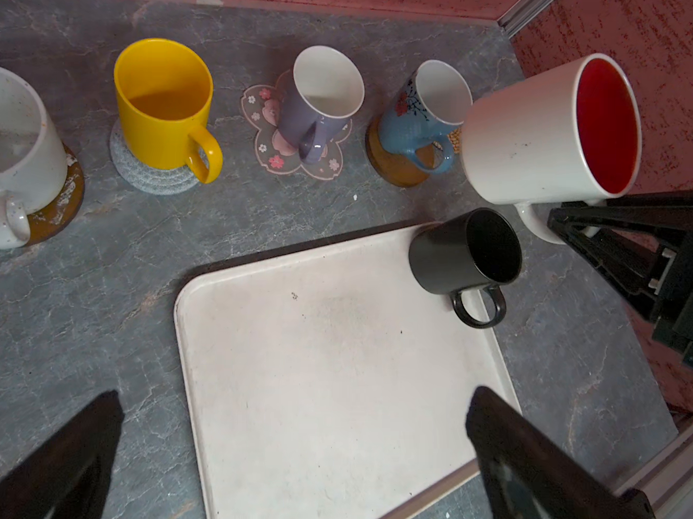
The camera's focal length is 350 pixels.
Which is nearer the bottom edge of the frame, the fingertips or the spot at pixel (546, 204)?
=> the fingertips
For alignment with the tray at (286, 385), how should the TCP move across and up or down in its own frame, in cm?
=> 0.8 cm to the left, 22.9 cm down
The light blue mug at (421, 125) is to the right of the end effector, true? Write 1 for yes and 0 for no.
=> 1
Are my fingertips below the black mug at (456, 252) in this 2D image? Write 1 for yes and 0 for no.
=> 1
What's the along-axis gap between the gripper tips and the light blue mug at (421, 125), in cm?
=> around 34.7 cm
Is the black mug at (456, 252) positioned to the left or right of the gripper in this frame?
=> right
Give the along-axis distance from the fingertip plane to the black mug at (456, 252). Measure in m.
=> around 0.263 m
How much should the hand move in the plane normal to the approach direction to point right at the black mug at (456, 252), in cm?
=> 17.9 cm to the right, 12.9 cm down
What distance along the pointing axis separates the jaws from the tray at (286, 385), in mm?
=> around 185 mm
